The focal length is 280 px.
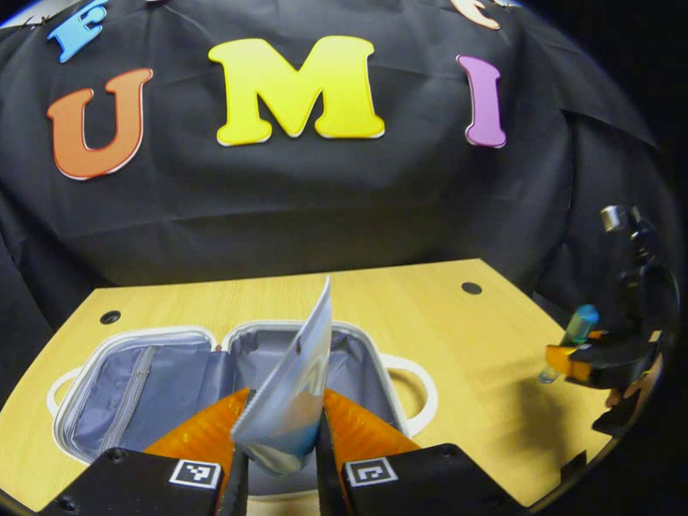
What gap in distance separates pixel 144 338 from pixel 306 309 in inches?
11.67

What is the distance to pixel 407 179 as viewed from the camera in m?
0.577

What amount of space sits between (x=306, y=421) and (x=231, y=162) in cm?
52.7

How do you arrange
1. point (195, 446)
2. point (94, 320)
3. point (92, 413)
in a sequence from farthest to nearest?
point (94, 320) → point (92, 413) → point (195, 446)

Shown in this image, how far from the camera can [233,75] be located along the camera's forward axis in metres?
0.396

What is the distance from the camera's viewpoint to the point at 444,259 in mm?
698

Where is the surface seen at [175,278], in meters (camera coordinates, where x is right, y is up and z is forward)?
(-0.393, -0.052, 0.552)

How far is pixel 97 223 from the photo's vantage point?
17.10 inches

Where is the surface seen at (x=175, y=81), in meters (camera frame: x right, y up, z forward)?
(-0.309, 0.423, 0.366)

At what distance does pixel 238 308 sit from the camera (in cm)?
49.9

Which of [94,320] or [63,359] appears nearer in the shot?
[63,359]

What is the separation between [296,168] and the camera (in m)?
0.515

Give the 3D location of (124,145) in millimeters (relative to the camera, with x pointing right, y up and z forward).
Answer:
(-437, 285, 391)

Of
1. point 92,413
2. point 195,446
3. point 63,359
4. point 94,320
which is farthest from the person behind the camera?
point 94,320

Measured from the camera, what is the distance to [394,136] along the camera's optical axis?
0.528 metres

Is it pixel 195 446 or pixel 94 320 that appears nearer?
pixel 195 446

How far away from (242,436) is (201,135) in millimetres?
563

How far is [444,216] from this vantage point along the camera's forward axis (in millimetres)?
637

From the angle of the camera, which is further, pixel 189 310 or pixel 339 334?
pixel 189 310

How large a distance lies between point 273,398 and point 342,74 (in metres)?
0.605

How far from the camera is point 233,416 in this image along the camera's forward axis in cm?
9.6

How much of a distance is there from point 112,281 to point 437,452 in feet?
2.474

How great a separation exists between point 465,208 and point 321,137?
1.295 feet
